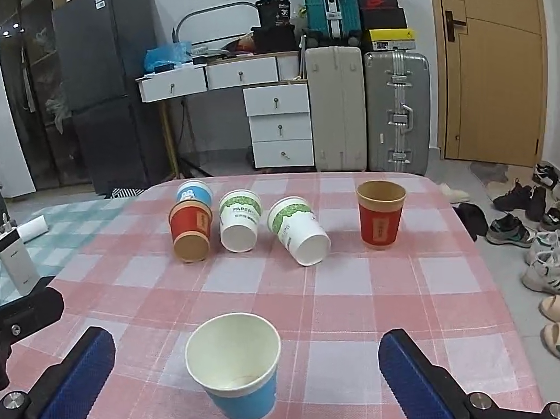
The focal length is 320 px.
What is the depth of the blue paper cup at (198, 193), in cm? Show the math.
Physical span: about 6.7 cm
Edges: (177, 189), (212, 196)
Apparent span = sqrt((212 - 177)^2 + (196 - 189)^2) = 36 px
Distance from the camera = focal length * physical span / apparent span = 320 * 6.7 / 36 = 59.6 cm
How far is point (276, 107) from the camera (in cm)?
165.6
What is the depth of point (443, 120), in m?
1.90
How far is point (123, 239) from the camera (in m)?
0.59
